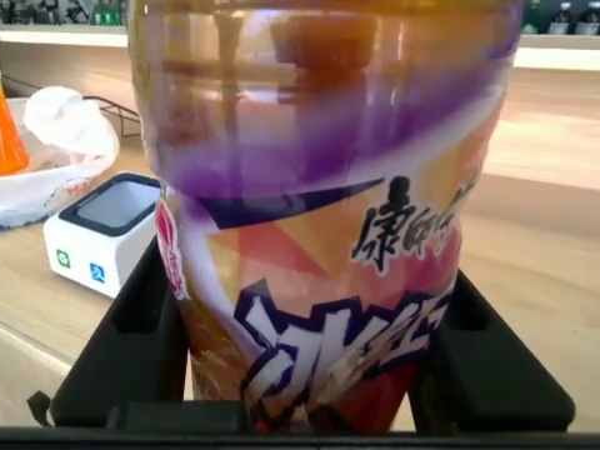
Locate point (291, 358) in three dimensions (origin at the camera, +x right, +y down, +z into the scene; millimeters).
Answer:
(-2, 24, 74)

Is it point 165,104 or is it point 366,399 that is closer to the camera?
point 165,104

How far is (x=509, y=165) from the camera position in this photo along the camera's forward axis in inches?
22.62

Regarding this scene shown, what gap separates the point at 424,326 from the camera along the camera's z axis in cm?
8.0

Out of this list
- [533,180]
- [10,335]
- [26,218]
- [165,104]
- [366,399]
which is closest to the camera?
[165,104]

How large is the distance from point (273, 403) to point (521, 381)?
1.71 inches

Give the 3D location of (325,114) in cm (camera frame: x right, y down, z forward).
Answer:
(0.3, -1.5, 5.6)

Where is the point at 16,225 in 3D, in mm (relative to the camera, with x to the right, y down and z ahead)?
(-330, 1, 449)

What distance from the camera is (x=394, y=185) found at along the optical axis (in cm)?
6.3

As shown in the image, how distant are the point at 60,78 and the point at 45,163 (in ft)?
1.308

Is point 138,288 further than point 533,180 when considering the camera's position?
No

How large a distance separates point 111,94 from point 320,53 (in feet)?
2.976

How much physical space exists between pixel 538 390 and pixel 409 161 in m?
0.044

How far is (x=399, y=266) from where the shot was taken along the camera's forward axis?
7.0cm

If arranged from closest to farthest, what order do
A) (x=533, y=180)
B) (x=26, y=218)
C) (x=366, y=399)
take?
(x=366, y=399)
(x=26, y=218)
(x=533, y=180)

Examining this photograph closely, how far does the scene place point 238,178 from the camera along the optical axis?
2.38 inches

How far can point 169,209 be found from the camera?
0.071 meters

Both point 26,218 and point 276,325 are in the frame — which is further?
point 26,218

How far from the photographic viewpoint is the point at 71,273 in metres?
0.356

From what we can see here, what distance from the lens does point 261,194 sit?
6.1cm

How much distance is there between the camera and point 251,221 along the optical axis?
0.063 meters

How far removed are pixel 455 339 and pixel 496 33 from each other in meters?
0.053

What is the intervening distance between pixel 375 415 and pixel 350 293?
0.114 ft
